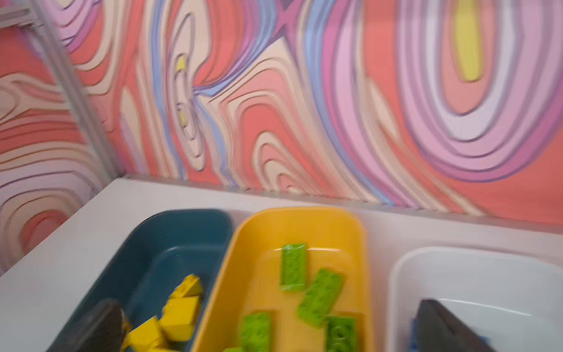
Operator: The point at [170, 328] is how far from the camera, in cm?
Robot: Approx. 37.7 centimetres.
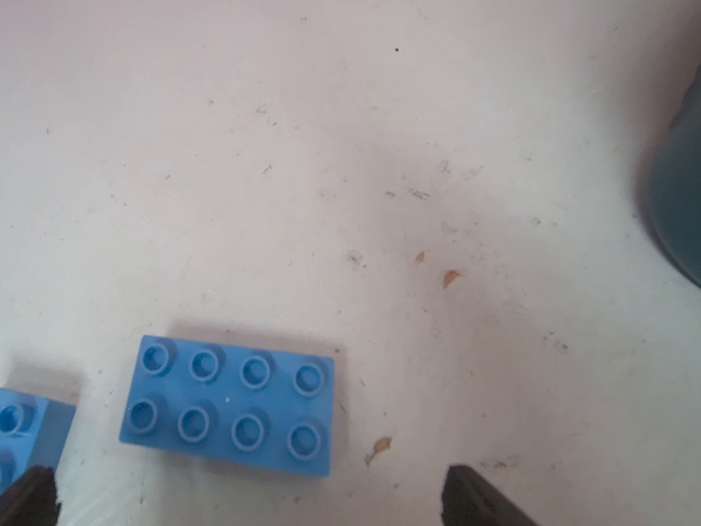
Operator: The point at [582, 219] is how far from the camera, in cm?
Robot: Approx. 18.6 centimetres.
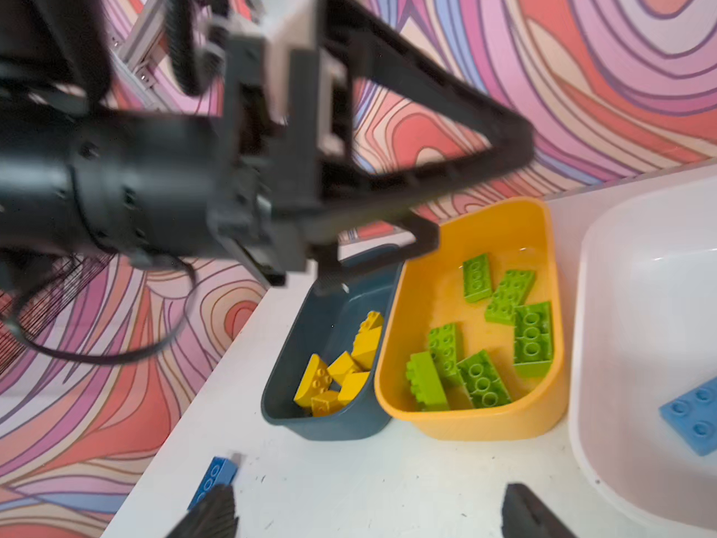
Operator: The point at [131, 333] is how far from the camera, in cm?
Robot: Approx. 68.4 centimetres.
